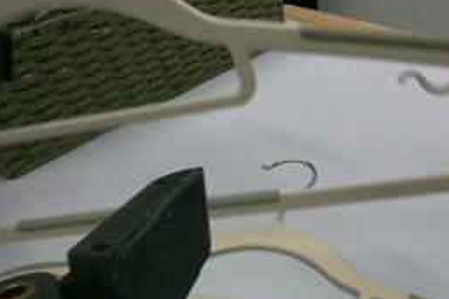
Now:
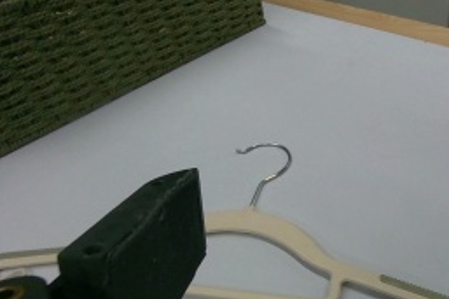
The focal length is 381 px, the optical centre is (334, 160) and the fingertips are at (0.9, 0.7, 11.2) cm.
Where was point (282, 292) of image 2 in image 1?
out of view
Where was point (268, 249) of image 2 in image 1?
[296, 265]
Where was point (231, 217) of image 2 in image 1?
[259, 232]
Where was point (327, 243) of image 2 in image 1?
[355, 261]
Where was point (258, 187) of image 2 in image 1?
[285, 203]
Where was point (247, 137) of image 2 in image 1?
[271, 154]
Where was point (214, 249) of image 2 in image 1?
[243, 264]
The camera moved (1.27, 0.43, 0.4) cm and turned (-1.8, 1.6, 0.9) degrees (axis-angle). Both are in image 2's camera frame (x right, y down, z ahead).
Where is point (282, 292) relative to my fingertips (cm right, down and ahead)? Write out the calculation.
In image 1: out of view, so can't triangulate
Depth by eye: about 23.7 cm
Right of the camera = (x - centre x) * depth / focal length = (282 - 334) * 23.7 / 381 = -3.2 cm
Down from the camera = (y - centre y) * depth / focal length = (292 - 160) * 23.7 / 381 = 8.2 cm
Offset = (right, down, depth) - fingertips = (-3.2, 8.2, 23.7) - (0.9, 0.7, 11.2) = (-4.1, 7.5, 12.5) cm
If I closed now, would that point be between the fingertips? no
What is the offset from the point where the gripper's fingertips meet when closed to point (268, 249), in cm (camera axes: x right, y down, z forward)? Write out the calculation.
In image 1: (296, 265)
Lens distortion: small
With the camera's turn undone = (296, 265) rotated by (1.8, -1.6, -0.9) degrees = (287, 253)
Disparity in x = 287 - 268 = 19 px
Pixels from centre = 287 - 334 = -47 px
Depth = (focal length * move right - pixels from centre * move ahead) / disparity = (381 * 1.27 - (-47) * 0.4) / 19 = (483.87 - (-18.8)) / 19 = 502.67 / 19 = 26.5 cm
Right of the camera = (x - centre x) * depth / focal length = (268 - 334) * 26.5 / 381 = -4.6 cm
Down from the camera = (y - centre y) * depth / focal length = (249 - 160) * 26.5 / 381 = 6.2 cm
Offset = (right, down, depth) - fingertips = (-4.6, 6.2, 26.5) - (0.9, 0.7, 11.2) = (-5.5, 5.5, 15.3) cm
If I closed now, would that point be between the fingertips? no
